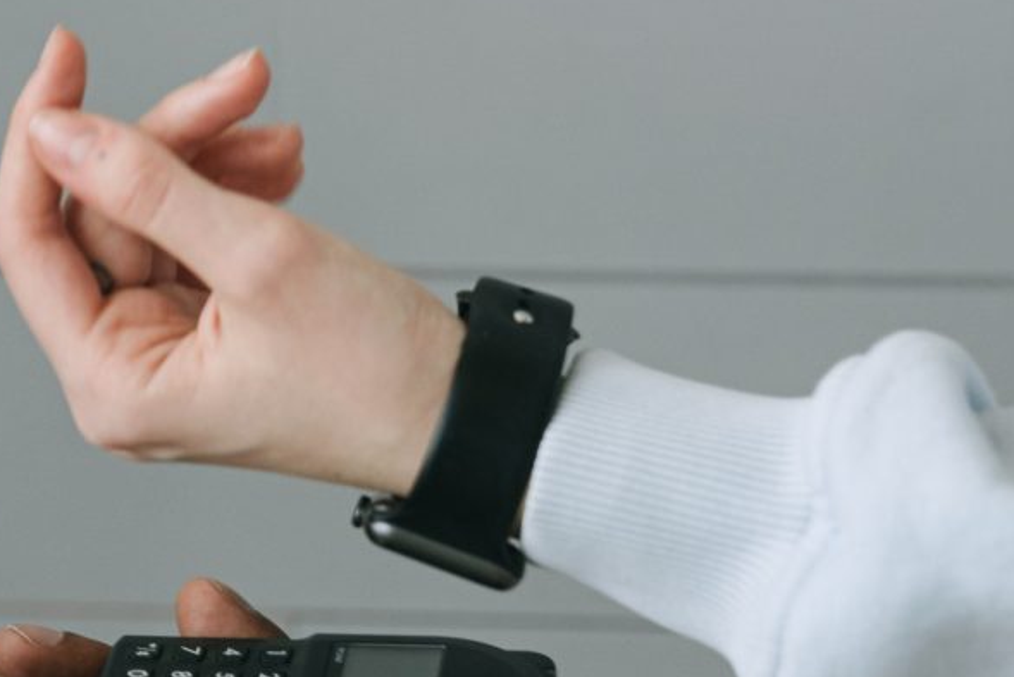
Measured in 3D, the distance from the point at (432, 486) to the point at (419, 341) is 0.04 meters.
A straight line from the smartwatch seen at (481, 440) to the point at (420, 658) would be 0.10 meters long.
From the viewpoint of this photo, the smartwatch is 0.72 meters away.
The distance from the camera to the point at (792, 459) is 0.71 meters.
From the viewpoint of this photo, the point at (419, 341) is 0.73 meters away.
